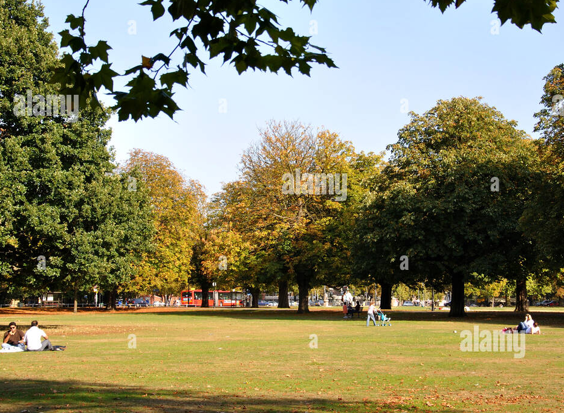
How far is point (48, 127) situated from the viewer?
99.8 feet

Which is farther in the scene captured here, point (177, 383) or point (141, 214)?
point (141, 214)

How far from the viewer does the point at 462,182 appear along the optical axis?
44962 millimetres

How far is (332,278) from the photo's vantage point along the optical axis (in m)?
60.5

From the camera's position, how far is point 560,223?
35.6 m

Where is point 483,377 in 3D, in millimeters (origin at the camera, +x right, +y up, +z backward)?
(4670, -3966, -13827)

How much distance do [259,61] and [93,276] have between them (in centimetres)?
2676

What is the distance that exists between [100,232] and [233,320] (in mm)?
16955

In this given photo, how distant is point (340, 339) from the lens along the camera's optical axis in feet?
86.8

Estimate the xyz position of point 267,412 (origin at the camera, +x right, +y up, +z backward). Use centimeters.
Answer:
(-23, -330, -975)

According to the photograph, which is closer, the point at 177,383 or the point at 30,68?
the point at 177,383

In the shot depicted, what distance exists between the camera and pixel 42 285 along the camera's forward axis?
32.9 metres

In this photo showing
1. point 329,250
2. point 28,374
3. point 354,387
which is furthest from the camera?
point 329,250

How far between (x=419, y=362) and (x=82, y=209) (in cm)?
2019

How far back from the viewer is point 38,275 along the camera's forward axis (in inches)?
1200

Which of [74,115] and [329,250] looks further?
[329,250]

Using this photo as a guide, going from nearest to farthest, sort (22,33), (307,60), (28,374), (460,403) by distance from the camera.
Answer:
(307,60) < (460,403) < (28,374) < (22,33)

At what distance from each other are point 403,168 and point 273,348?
3018 centimetres

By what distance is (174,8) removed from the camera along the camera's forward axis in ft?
21.9

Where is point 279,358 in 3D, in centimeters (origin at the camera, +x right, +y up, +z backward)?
(-7, -463, -1852)

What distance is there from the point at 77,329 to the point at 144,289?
3522cm

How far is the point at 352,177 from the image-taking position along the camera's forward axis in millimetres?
59407

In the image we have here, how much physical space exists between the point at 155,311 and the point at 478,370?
57.4 meters
